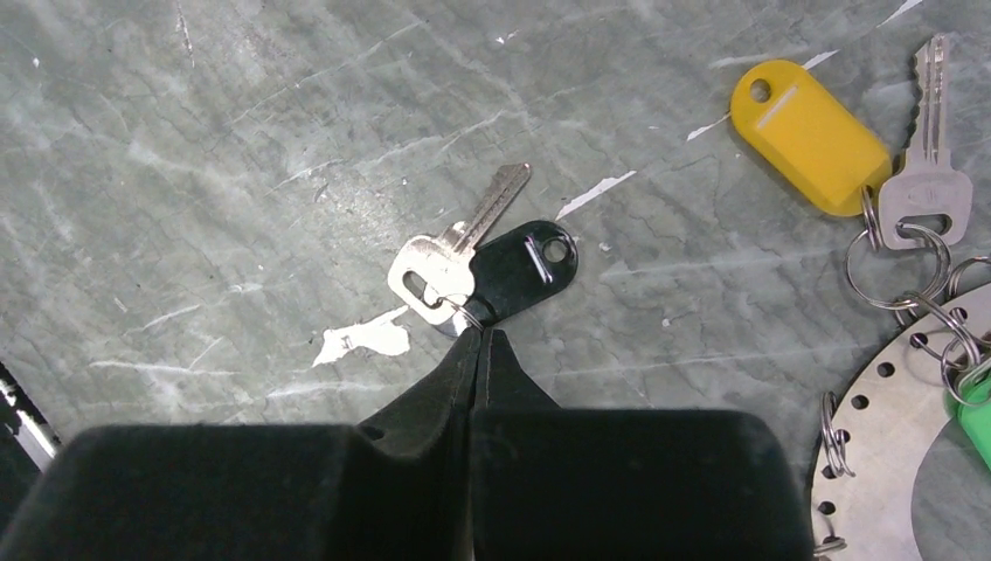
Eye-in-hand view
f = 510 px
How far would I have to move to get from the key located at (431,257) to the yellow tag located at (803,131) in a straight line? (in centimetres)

~10.6 centimetres

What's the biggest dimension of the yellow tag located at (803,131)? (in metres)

I make the yellow tag located at (803,131) about 0.042 metres.

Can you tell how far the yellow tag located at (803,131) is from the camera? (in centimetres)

Approximately 12.9 centimetres.

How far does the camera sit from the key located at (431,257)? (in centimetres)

That's 15.2 centimetres.

